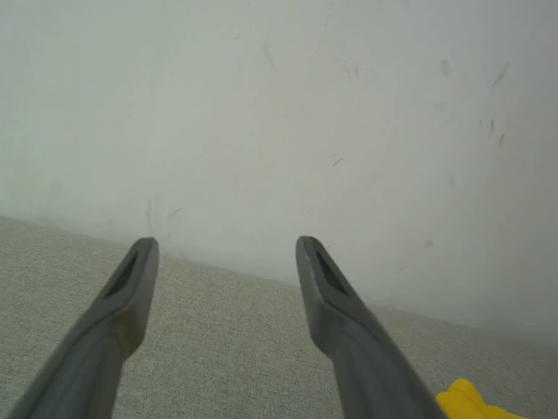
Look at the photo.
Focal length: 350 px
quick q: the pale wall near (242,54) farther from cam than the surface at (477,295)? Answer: no
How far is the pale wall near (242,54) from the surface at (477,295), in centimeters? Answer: 45.4 centimeters
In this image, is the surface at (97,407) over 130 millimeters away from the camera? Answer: no
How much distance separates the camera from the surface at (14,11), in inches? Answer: 14.9 inches
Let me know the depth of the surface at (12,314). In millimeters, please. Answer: 235 millimeters
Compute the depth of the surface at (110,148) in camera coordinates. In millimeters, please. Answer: 447 millimeters
